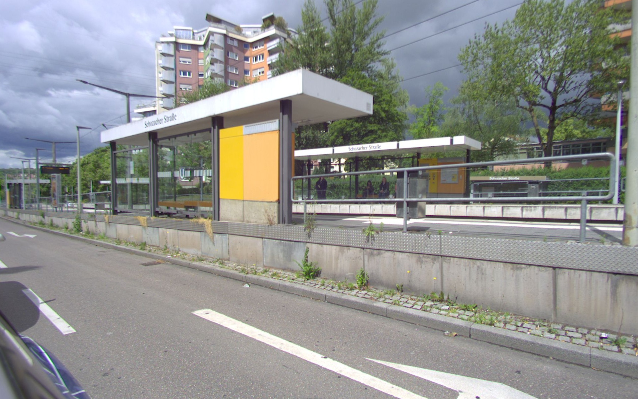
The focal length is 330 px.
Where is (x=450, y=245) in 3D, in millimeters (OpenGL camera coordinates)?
(1721, -578, -4185)

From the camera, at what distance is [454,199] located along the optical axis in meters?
4.26

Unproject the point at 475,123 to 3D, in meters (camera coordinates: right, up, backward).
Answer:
(16.48, 7.48, -33.91)

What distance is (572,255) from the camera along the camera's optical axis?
3.38 meters

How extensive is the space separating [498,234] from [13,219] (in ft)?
135

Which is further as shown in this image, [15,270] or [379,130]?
[379,130]

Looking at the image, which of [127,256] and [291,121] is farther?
[127,256]

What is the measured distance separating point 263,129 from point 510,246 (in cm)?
468

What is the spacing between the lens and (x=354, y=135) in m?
35.0

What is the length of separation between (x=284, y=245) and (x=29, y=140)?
53719mm

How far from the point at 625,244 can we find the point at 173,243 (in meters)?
8.87

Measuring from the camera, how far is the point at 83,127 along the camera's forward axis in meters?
15.8

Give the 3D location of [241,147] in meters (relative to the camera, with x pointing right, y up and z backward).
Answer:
(-1.55, 1.07, -7.08)

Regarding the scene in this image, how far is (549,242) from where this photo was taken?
139 inches

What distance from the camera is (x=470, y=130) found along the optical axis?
3377cm

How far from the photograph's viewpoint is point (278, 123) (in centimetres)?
633

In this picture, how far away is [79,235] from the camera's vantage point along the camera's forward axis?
14175 millimetres

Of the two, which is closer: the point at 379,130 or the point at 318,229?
the point at 318,229

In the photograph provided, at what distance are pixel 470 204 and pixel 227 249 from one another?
9433 mm

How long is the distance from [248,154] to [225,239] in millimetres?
1958

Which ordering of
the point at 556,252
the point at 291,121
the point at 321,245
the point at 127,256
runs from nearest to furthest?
the point at 556,252 → the point at 321,245 → the point at 291,121 → the point at 127,256

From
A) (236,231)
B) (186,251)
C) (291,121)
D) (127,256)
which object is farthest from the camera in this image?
(127,256)

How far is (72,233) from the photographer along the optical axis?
50.3ft
